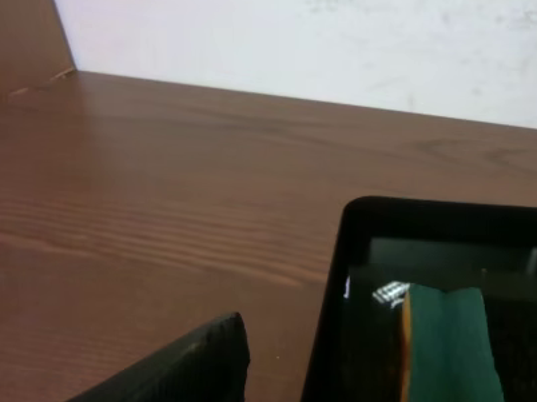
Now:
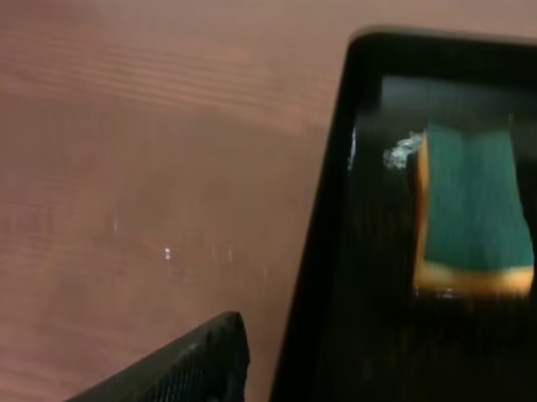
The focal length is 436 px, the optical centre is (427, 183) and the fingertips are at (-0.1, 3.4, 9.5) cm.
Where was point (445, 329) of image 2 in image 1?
out of view
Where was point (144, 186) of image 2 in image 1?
[152, 343]
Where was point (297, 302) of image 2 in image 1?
out of view
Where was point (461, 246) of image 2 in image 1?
[439, 398]
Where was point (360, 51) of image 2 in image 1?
[352, 218]
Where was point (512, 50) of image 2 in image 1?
[482, 214]
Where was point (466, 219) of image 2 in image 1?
[443, 370]
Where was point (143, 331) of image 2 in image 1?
out of view
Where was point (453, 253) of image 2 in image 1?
out of view
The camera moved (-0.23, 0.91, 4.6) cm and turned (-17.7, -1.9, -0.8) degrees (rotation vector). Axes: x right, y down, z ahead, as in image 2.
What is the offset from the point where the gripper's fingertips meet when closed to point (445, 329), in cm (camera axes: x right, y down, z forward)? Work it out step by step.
Same point in image 1: out of view, so can't triangulate
Depth by eye ≈ 20.5 cm
Right of the camera = (x - centre x) × depth / focal length = (445 - 427) × 20.5 / 436 = 0.8 cm
Down from the camera = (y - centre y) × depth / focal length = (329 - 183) × 20.5 / 436 = 6.9 cm
From the fingertips = (right, down, depth) - fingertips = (0.8, 6.9, 20.5) - (-0.1, 3.4, 9.5) = (0.9, 3.5, 11.0) cm
If I closed now, would that point be between the fingertips? no
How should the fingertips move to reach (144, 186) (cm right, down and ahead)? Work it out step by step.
Same point in image 1: (152, 343)
Lens distortion: small
With the camera's turn undone = (152, 343) rotated by (17.7, 1.9, 0.8) degrees = (186, 197)
Parallax in x = 186 - 144 = 42 px
Pixels from centre = 186 - 427 = -241 px
Depth = (focal length × move right - pixels from centre × move ahead) / parallax = (436 × (-0.23) - (-241) × 4.6) / 42 = (-100.28 - (-1108.6)) / 42 = 1008.32 / 42 = 24.0 cm
Right of the camera = (x - centre x) × depth / focal length = (144 - 427) × 24.0 / 436 = -15.6 cm
Down from the camera = (y - centre y) × depth / focal length = (186 - 183) × 24.0 / 436 = 0.2 cm
From the fingertips = (right, down, depth) - fingertips = (-15.6, 0.2, 24.0) - (-0.1, 3.4, 9.5) = (-15.5, -3.2, 14.5) cm
If I closed now, would that point be between the fingertips? no
